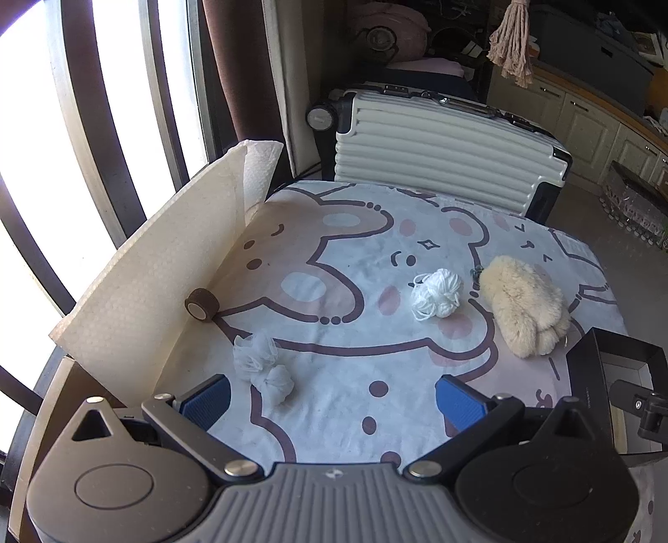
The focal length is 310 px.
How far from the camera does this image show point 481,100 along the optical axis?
1.025 metres

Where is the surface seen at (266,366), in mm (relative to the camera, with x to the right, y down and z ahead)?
(-71, 65, 326)

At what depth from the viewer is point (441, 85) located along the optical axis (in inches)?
22.85

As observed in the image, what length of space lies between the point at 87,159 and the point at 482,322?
0.568 meters

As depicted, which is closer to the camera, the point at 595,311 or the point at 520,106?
the point at 595,311

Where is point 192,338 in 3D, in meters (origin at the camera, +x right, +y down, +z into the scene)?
(-0.189, 0.044, 0.390)

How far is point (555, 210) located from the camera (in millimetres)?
970

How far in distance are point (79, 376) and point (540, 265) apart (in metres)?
0.707

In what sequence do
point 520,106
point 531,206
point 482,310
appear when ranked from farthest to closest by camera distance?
point 520,106 → point 531,206 → point 482,310

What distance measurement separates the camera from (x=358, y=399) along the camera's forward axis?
1.093 ft

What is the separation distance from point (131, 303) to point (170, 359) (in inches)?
4.48

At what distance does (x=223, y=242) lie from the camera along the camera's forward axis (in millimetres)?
462

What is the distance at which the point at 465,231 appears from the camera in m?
0.528

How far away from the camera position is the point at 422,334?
1.265 ft

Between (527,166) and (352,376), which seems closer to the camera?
(352,376)

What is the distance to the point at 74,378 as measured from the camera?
0.232m

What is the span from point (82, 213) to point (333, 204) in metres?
0.441

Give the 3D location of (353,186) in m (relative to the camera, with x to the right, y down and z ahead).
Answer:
(0.042, -0.242, 0.599)

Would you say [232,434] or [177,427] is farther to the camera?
[232,434]

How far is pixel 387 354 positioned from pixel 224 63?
0.523 m

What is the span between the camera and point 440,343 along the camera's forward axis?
1.238 ft

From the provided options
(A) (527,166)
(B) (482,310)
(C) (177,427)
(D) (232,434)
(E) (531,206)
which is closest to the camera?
(C) (177,427)

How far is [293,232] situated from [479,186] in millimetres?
387
